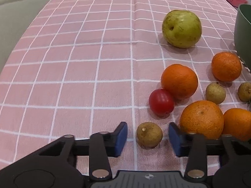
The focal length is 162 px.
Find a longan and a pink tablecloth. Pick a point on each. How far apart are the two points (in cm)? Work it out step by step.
Longan: pixel (149, 134), depth ~ 14.6 cm
Pink tablecloth: pixel (105, 34), depth ~ 26.0 cm
Offset in the image plane ~ 15.4 cm
Depth offset = 26.0 - 14.6 = 11.4 cm
Total distance = sqrt(offset in the image plane**2 + depth offset**2) = sqrt(15.4**2 + 11.4**2) = 19.2 cm
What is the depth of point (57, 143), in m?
0.08
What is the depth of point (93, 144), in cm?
8.6
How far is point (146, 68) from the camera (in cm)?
22.1
